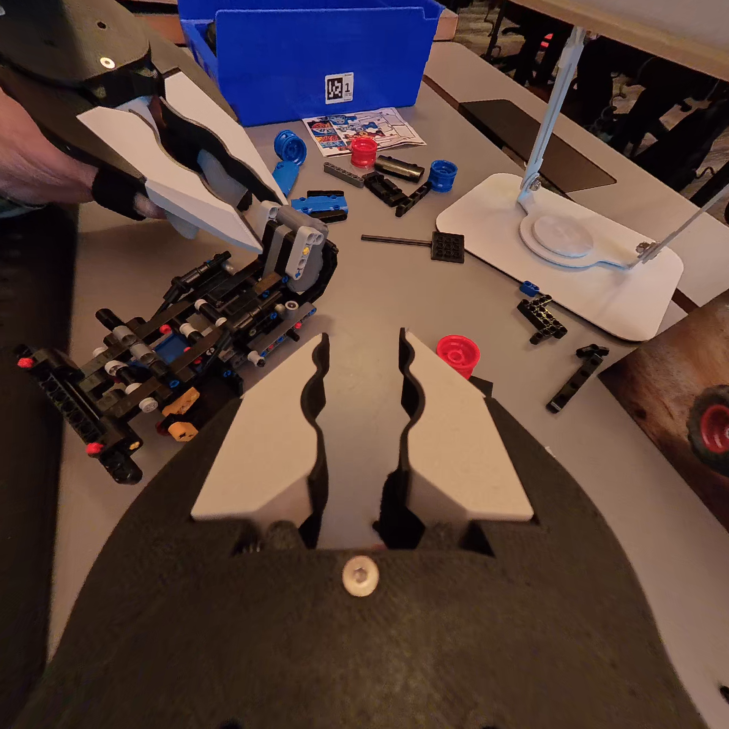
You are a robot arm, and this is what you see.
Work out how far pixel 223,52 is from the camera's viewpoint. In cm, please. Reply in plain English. I'd estimate 32.5 centimeters.
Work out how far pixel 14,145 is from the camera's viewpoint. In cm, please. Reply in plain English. I'd estimate 17.3 centimeters.
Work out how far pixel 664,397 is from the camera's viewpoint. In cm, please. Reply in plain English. I'd estimate 20.1 centimeters.
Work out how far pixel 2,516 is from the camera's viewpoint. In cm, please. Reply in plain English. I'd estimate 14.9 centimeters.
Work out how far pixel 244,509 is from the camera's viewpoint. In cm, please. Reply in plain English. I'd estimate 6.3 centimeters.
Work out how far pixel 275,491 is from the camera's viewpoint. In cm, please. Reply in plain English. I'd estimate 6.6 centimeters.
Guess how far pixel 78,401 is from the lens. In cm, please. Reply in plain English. Roughly 15.1 centimeters.
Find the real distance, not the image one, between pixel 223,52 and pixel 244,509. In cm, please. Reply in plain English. Somewhere around 46.3 centimeters.
